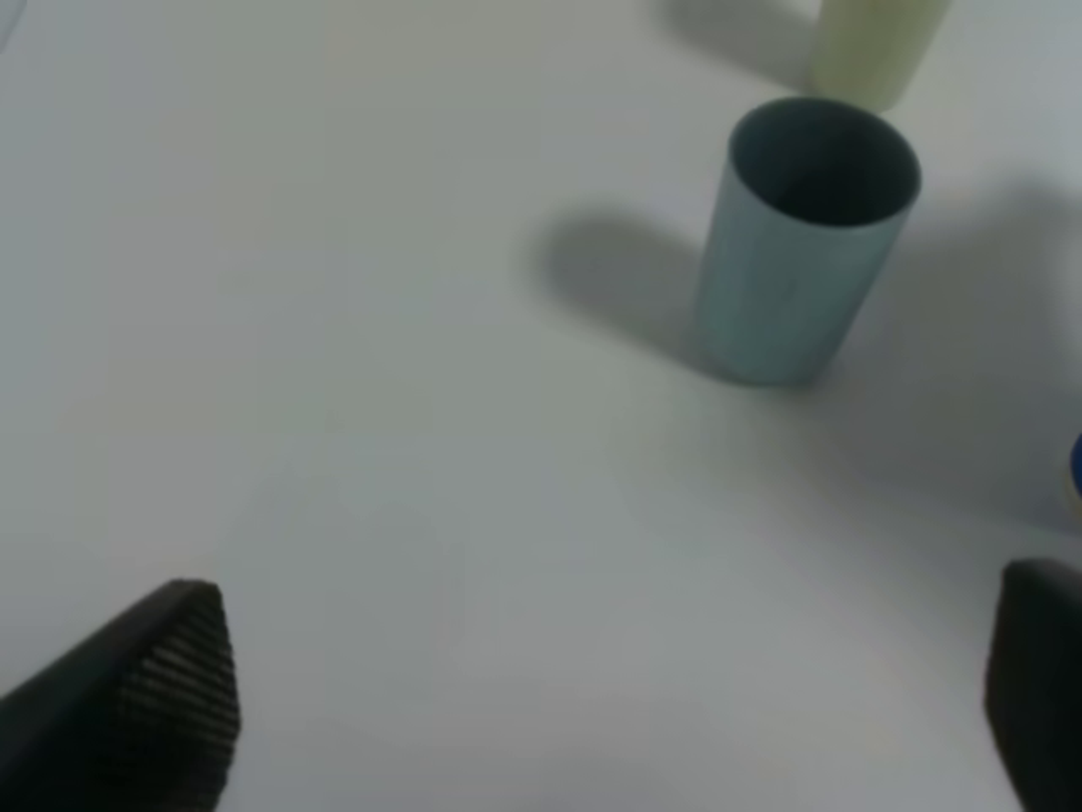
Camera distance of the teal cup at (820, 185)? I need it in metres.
Approx. 0.405 metres.
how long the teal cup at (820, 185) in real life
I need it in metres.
Approx. 0.109 metres.
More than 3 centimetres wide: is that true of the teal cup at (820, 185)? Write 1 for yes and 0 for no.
1
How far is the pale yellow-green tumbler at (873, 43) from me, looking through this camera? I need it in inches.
Approx. 19.8 inches.
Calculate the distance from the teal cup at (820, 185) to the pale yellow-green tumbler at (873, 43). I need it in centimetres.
Approx. 14.3 centimetres.
